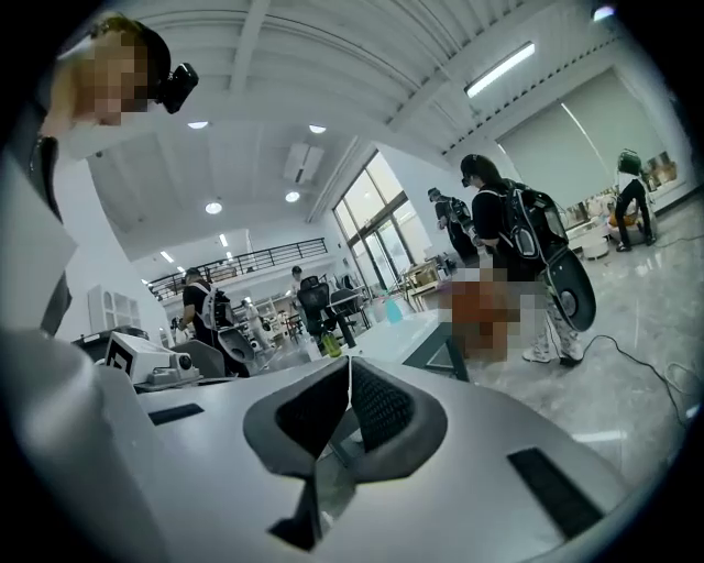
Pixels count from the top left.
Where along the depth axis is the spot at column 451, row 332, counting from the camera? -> 672 millimeters or so.
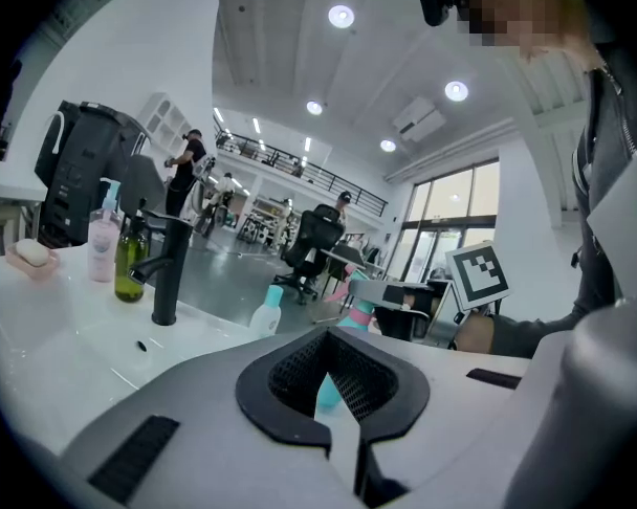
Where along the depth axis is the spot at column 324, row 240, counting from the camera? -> 1737 millimeters or so.
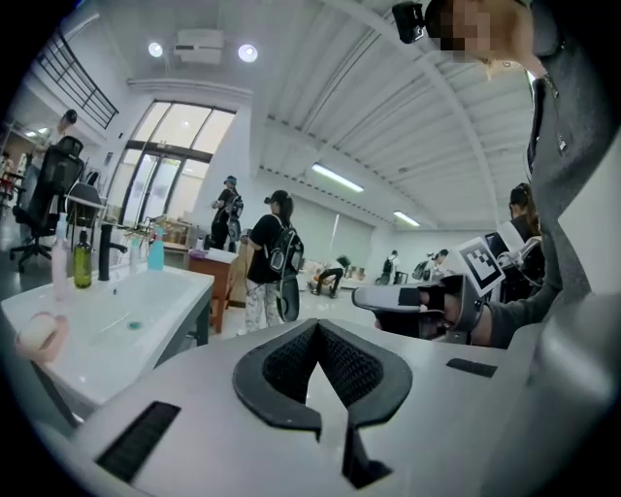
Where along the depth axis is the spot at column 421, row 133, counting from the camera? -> 1446 millimeters or so.
